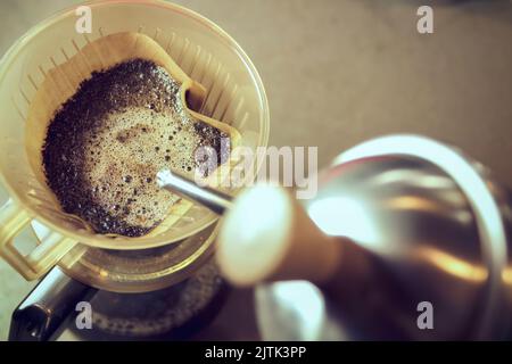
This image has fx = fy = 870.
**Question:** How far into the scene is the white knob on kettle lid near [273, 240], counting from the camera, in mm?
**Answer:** about 265 mm

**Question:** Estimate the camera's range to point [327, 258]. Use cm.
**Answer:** about 28.7 cm

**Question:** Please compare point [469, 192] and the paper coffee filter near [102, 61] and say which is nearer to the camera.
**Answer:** point [469, 192]

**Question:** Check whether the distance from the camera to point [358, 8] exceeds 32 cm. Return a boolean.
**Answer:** true

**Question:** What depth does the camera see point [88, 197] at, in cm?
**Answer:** about 38.5 cm

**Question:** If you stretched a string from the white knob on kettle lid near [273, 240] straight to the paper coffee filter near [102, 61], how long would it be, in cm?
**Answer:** about 17.1 cm

